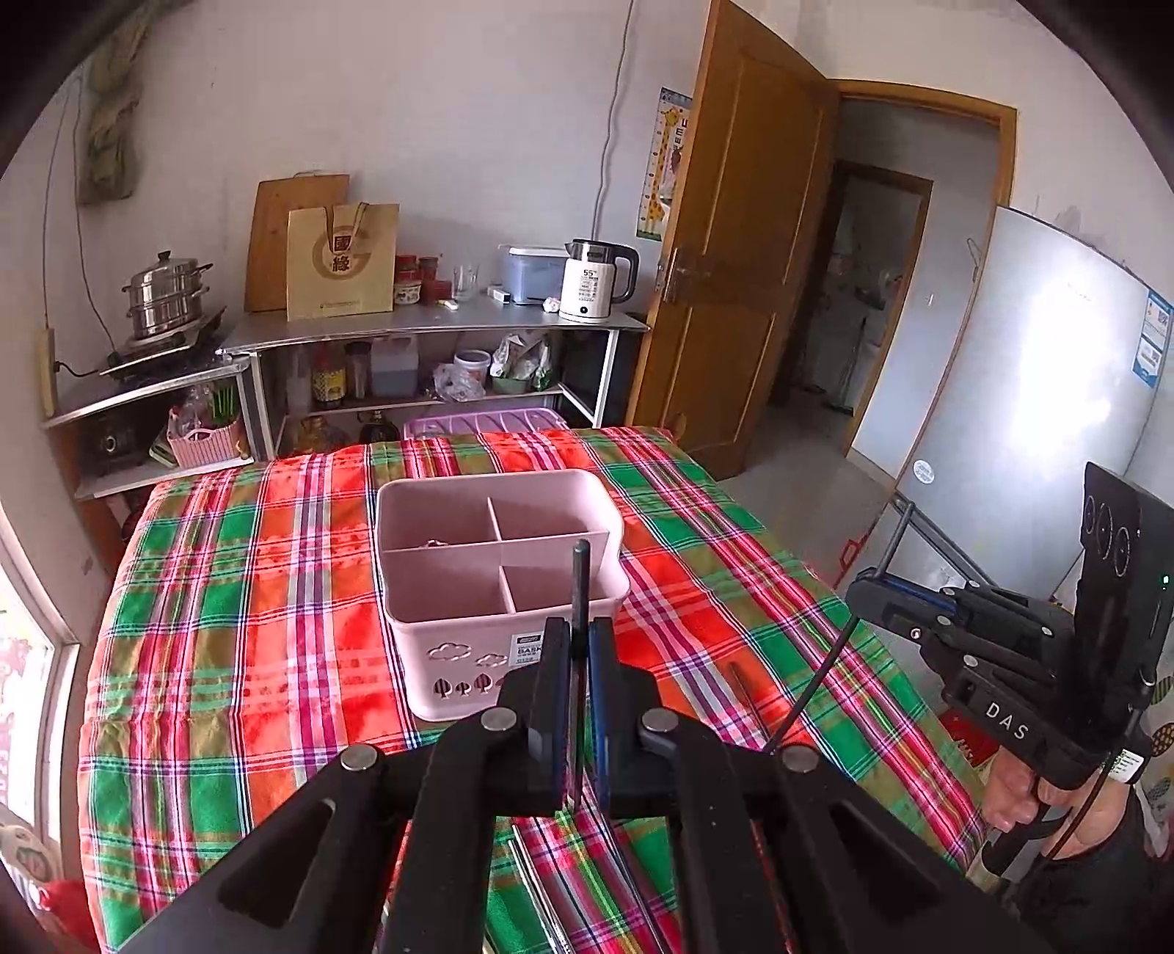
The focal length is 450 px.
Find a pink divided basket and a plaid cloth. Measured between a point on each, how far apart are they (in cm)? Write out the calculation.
Pink divided basket: pixel (475, 555), depth ≈ 27.0 cm
Plaid cloth: pixel (246, 657), depth ≈ 28.1 cm
Gap across the image ≈ 22.9 cm
Depth gap = 28.1 - 27.0 = 1.1 cm
Straight-line distance = √(gap across the image² + depth gap²) = √(22.9² + 1.1²) = 22.9 cm
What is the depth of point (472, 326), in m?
1.05
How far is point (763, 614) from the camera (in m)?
0.42
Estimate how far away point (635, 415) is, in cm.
150.0
